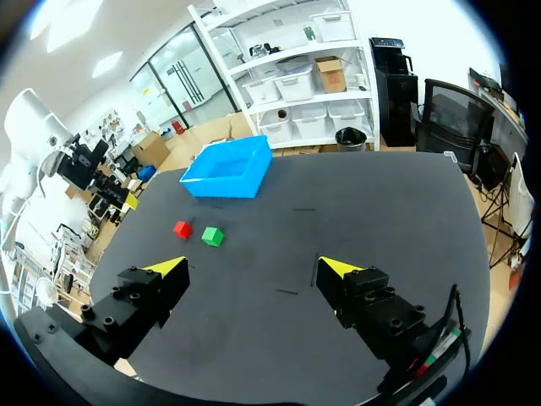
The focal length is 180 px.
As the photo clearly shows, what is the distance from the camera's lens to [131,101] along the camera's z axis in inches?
127.76

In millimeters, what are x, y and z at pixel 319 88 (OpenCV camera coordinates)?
(493, -905, 1224)

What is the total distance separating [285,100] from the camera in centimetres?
124.3

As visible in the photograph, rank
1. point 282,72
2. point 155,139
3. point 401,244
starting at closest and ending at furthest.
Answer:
point 401,244
point 282,72
point 155,139

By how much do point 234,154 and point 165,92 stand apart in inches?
165.30

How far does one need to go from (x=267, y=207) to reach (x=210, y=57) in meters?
3.64

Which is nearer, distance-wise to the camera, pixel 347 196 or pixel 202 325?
pixel 202 325

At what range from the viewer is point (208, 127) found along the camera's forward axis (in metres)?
3.21

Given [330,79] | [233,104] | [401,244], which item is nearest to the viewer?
[401,244]

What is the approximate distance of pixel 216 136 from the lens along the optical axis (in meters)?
2.66

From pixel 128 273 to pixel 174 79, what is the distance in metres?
4.40

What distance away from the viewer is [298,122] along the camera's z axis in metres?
1.40

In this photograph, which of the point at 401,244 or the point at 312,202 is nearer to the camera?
the point at 401,244

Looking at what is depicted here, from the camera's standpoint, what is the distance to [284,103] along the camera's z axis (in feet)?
4.16

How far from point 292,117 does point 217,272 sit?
1.47 metres

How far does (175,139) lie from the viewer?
3706 millimetres

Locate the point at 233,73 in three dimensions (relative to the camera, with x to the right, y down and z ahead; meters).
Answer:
(-0.218, -1.019, 1.196)

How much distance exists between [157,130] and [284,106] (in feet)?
13.19

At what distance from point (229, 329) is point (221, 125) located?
3180 millimetres

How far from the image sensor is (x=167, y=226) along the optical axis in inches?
18.72

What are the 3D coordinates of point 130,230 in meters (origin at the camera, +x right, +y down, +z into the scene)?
(-0.501, 0.127, 0.551)

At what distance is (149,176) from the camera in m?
2.81

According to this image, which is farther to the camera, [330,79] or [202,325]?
[330,79]
